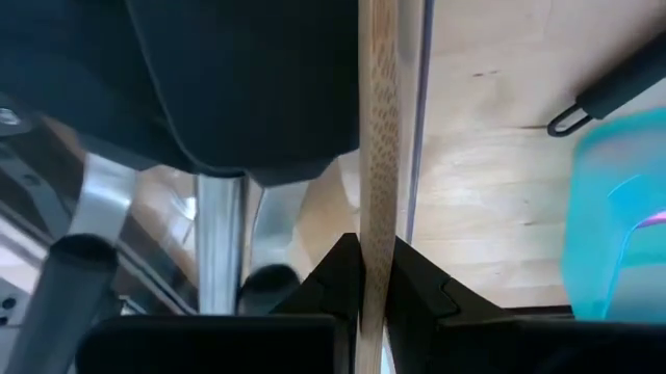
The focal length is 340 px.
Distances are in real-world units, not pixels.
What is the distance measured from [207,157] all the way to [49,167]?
17.1cm

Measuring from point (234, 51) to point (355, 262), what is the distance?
2.65 inches

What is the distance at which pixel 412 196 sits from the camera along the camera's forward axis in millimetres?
234

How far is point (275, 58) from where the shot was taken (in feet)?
0.32

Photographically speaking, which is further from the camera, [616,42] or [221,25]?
[616,42]

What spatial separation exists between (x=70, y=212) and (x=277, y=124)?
0.643 feet

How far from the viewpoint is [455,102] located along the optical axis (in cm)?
18.1

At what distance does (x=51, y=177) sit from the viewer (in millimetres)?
206

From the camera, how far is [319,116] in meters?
0.10

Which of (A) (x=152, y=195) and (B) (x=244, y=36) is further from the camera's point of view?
(A) (x=152, y=195)

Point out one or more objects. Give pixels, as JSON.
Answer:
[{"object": "wooden handle", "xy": [377, 156]}]

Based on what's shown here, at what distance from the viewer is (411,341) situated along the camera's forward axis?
69mm

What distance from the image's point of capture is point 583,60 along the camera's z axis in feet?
0.53

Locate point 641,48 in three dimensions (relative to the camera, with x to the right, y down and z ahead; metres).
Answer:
(0.139, -0.065, 0.152)

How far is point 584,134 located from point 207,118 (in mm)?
202

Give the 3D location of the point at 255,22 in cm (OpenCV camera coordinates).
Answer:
(-2.3, -4.7, 9.4)

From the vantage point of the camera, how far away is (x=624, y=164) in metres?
0.16
